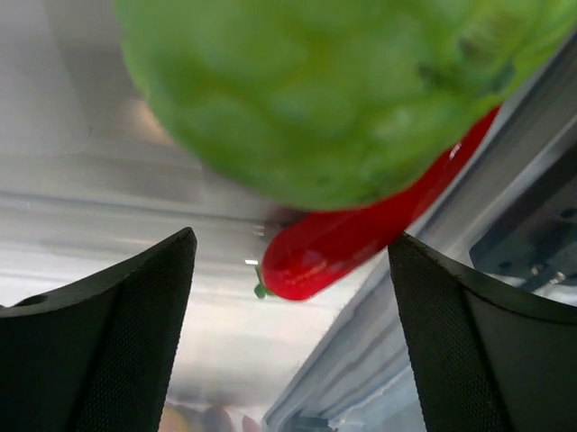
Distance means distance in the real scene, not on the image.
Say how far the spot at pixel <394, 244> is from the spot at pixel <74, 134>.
Roughly 136 mm.
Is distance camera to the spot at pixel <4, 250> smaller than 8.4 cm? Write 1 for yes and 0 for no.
0
